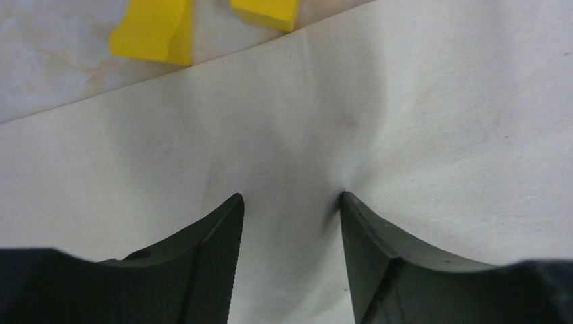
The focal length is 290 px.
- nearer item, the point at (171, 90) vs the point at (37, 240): point at (171, 90)
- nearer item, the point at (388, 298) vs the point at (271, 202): point at (388, 298)
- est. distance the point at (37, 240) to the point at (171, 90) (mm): 125
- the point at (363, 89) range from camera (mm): 143
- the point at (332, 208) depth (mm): 156
